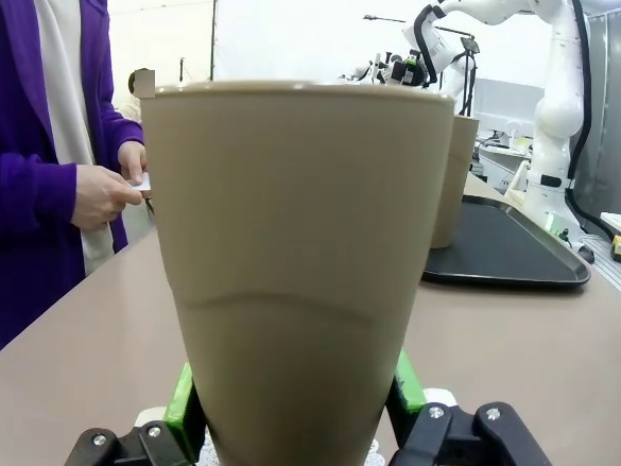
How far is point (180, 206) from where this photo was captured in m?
0.068

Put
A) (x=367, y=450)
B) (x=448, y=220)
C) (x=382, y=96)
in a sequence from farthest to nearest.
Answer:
(x=448, y=220) → (x=367, y=450) → (x=382, y=96)

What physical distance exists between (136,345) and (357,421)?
0.656 ft

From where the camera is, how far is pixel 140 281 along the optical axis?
327 mm

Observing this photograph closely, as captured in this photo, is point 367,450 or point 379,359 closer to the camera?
point 379,359

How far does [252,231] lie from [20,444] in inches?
7.80

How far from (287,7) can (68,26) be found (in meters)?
3.314

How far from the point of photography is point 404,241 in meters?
0.073

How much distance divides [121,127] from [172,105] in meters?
0.619

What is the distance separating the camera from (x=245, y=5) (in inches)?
126.67

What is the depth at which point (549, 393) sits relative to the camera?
0.698 feet

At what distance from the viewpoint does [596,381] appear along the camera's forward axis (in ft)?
0.715

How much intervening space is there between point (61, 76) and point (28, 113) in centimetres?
7.8

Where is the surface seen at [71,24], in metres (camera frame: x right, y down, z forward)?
(-0.356, -0.317, 0.442)

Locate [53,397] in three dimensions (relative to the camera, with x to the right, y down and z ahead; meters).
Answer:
(-0.153, 0.099, 0.180)

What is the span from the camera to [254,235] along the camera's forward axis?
67 mm

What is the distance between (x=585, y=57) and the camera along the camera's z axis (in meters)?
0.683

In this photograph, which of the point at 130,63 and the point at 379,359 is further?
the point at 130,63

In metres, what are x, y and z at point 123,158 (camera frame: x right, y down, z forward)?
(-0.289, -0.117, 0.544)

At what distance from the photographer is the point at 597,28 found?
100.93 inches

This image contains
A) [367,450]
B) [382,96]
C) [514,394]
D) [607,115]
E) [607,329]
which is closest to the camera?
[382,96]

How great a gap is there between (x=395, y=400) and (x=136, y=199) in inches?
18.35

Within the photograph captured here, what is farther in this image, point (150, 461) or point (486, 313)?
point (486, 313)
